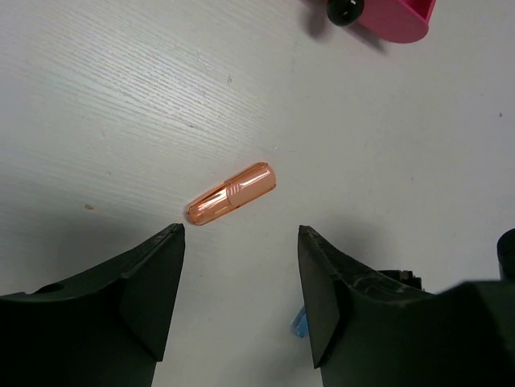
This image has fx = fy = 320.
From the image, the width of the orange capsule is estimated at 2.4 cm.
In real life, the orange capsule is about 8.6 cm long.
